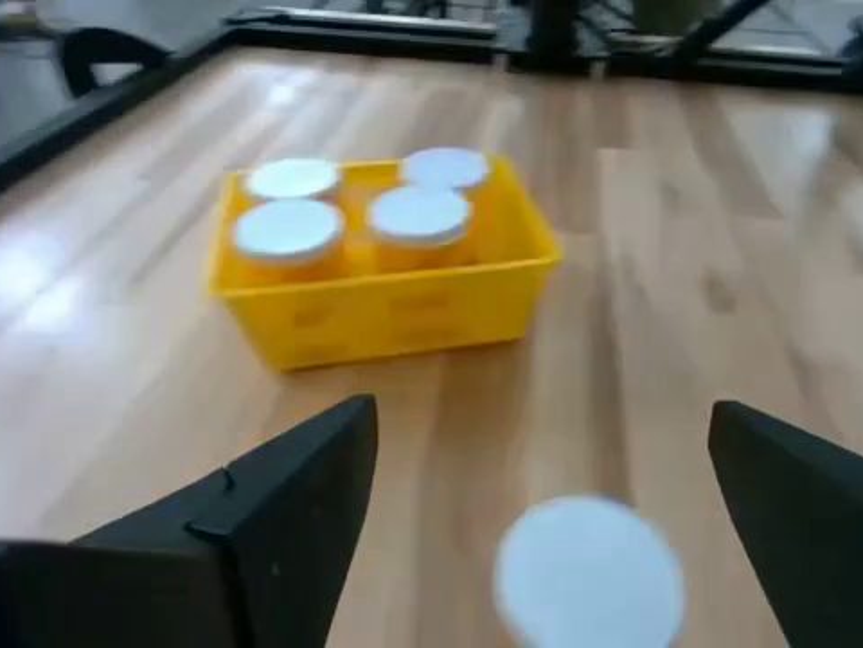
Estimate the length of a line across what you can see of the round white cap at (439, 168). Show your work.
Real size ≈ 4.5 cm
Edges: (401, 168), (488, 168)
Size in the image = 488 - 401 = 87 px
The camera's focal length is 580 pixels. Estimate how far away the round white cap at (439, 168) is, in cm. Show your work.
Depth = focal length · real size / size in the image = 580 · 4.5 / 87 = 30.0 cm
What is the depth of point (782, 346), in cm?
31.9
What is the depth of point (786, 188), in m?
0.466
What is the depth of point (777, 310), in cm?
34.5
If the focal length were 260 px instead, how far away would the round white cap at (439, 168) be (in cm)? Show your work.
Depth = focal length · real size / size in the image = 260 · 4.5 / 87 = 13.4 cm
